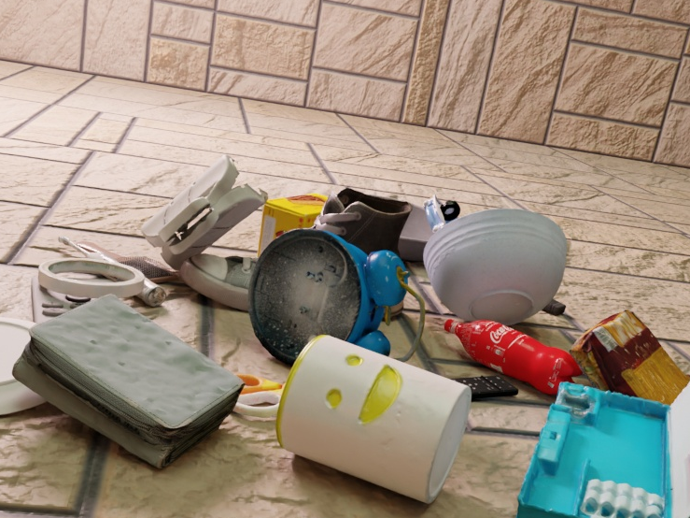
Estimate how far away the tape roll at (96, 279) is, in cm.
77.6
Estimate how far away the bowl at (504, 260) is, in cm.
89.1
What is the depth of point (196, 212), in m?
0.830
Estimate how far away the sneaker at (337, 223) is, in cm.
86.8
